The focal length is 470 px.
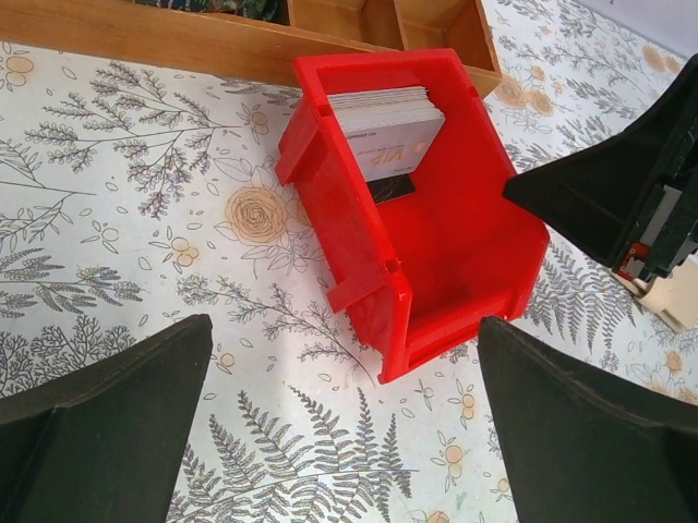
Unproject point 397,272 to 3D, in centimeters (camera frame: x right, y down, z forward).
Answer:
(2.4, 0.6, 23.4)

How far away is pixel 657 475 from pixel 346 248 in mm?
221

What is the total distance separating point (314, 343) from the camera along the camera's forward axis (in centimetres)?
28.6

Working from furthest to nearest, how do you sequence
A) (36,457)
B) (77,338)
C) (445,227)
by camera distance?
(445,227) > (77,338) > (36,457)

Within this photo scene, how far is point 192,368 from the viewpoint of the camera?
13.2cm

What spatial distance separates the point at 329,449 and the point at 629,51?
1.955ft

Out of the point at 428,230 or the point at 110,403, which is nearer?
the point at 110,403

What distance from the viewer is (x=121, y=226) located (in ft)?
0.863

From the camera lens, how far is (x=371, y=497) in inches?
10.61

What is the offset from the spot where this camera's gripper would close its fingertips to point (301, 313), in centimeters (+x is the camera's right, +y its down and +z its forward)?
(-2.8, 1.2, 14.0)

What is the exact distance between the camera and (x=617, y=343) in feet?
1.295

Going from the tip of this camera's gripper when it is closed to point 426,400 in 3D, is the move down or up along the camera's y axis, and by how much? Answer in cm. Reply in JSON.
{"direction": "down", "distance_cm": 7.0}

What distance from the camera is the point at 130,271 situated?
257mm

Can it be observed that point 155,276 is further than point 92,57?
No

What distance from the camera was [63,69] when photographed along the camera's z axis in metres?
0.279

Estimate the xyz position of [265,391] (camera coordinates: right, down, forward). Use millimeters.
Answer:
(-47, 74, 265)

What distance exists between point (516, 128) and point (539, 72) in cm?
9.2

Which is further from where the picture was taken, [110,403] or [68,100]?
[68,100]

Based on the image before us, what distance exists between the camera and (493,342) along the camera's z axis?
0.442 feet

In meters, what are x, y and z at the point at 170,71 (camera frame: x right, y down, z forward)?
(-0.116, -0.124, 0.307)

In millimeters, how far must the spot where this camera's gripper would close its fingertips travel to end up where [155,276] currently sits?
156

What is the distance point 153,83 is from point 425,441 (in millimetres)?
286

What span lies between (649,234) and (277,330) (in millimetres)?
200

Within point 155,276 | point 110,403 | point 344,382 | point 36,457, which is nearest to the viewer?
point 36,457

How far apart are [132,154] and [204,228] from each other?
61mm

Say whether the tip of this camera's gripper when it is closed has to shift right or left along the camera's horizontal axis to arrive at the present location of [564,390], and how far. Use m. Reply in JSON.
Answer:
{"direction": "right", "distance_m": 0.043}

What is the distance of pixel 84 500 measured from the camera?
7.9 cm
